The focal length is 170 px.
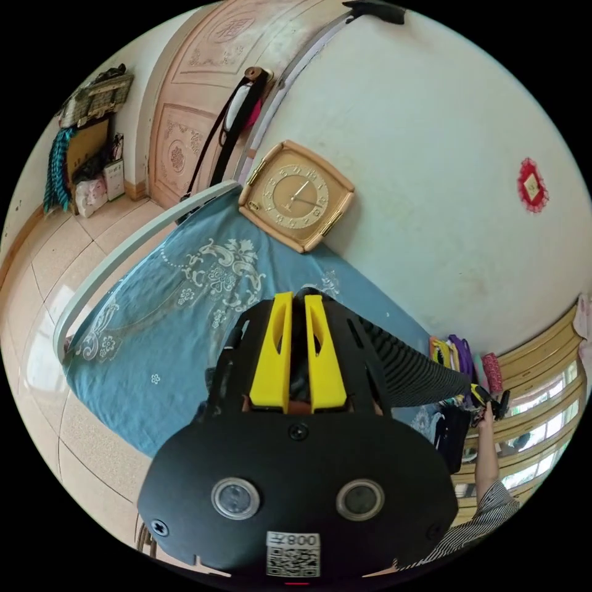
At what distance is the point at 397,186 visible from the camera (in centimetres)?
52.1

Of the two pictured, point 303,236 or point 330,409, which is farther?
point 303,236

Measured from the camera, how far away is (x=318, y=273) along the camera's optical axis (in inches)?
27.94

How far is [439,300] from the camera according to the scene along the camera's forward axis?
2.694ft

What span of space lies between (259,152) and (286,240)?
0.417 metres

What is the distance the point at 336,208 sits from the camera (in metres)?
0.611

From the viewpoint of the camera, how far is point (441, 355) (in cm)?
83.0

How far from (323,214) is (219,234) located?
40.2 cm

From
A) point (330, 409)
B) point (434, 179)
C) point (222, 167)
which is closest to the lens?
point (330, 409)

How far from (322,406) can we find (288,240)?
0.683 m

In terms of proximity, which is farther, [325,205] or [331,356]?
[325,205]

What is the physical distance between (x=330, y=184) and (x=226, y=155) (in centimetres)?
43.8

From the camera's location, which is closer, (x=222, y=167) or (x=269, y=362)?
(x=269, y=362)

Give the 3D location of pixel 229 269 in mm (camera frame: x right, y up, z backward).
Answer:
(-216, 101, -513)

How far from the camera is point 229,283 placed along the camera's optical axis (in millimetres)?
493

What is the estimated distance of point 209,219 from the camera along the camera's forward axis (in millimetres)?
545

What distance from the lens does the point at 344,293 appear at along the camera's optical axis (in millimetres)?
732

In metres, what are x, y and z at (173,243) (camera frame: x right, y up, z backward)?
(-0.388, 0.179, -0.440)

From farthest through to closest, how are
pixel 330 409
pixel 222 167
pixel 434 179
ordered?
pixel 222 167 > pixel 434 179 > pixel 330 409

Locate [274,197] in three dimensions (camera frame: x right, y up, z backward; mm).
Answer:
(-97, 416, -621)

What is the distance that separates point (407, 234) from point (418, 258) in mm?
143

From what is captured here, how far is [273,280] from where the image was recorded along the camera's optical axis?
583 mm

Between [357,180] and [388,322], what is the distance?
2.200 feet
